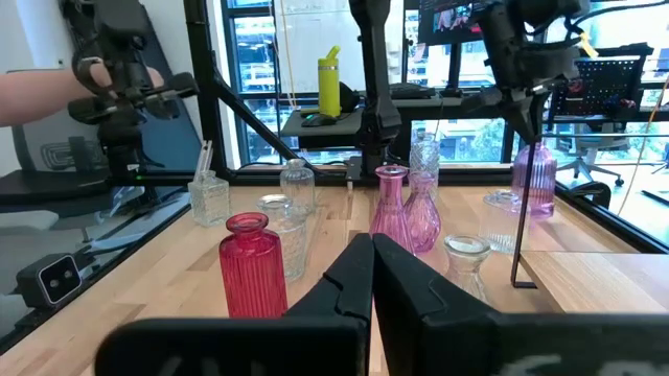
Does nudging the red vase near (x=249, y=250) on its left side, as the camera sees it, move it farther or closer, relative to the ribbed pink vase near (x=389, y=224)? Closer
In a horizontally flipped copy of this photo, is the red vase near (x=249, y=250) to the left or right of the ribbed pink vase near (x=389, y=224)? Right
